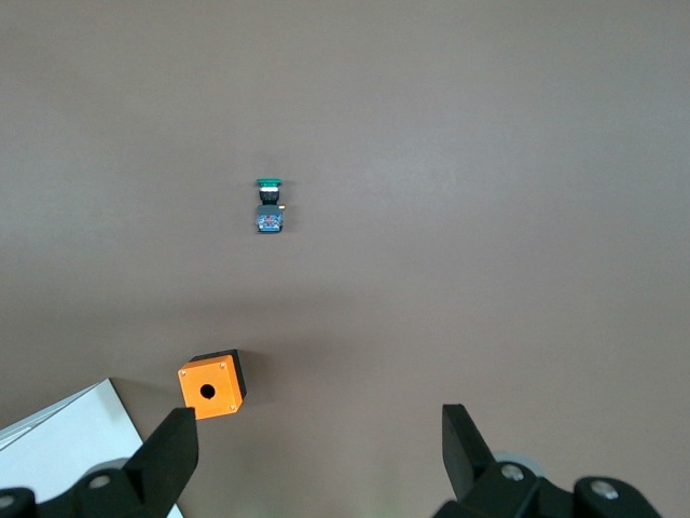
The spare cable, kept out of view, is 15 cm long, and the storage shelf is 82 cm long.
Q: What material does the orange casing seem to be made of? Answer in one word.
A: Plastic
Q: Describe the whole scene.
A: A plain grey-beige surface holds a small blue and black part with a teal top and, lower down, an orange and black box with a round dark hole. A white flat-sided object sits in the lower left corner, and two black gripper fingers reach in from the bottom edge.
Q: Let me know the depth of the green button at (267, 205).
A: Somewhere near 24 inches.
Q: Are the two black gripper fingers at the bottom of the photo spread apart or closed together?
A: The gripper fingers are spread apart.
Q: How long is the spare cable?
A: 15 cm
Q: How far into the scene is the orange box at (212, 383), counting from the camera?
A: Looks like 24 inches.
